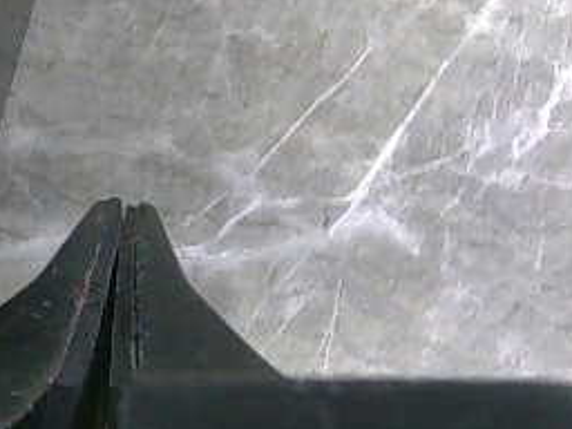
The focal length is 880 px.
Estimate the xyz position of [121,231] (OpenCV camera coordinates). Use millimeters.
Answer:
(-24, 2, 127)

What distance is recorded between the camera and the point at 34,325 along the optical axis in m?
0.091

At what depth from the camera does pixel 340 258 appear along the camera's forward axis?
0.758 ft

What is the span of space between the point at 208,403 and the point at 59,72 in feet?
0.615

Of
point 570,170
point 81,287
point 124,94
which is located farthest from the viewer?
point 570,170

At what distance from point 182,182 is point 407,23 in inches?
2.68

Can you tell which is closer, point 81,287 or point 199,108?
point 81,287

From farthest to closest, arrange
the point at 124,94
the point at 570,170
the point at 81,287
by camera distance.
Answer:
the point at 570,170 → the point at 124,94 → the point at 81,287

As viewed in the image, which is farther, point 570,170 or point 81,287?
point 570,170

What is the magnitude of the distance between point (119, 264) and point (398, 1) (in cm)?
13.0

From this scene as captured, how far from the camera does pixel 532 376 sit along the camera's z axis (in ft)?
0.807

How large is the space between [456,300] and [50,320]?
16.1cm

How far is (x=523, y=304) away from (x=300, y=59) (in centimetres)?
8.6

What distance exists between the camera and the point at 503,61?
0.739 ft

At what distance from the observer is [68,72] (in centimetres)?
21.0

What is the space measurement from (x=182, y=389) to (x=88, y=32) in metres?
0.186

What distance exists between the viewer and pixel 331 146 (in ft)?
0.734

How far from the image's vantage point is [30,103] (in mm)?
210

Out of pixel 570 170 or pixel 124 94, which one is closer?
pixel 124 94

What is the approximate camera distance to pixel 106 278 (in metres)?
0.107

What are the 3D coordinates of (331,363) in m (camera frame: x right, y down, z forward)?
(0.011, 0.038, 0.237)

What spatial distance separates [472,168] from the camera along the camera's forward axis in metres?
0.230

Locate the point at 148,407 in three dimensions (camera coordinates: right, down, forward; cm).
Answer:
(-0.5, 0.7, 3.4)
